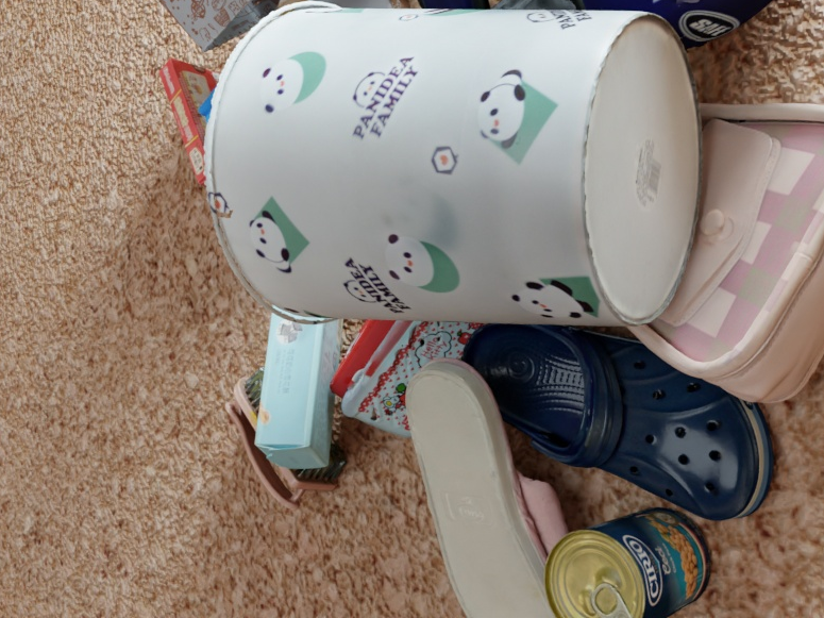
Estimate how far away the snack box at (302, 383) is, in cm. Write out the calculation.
Edge pixels: (305, 323), (292, 469)
Physical span ~ 13.3 cm
Span in pixels = sqrt((305 - 292)**2 + (469 - 323)**2) = 147 px
Focal length ~ 980 px
Depth = focal length * physical span / span in pixels = 980 * 13.3 / 147 = 88.7 cm
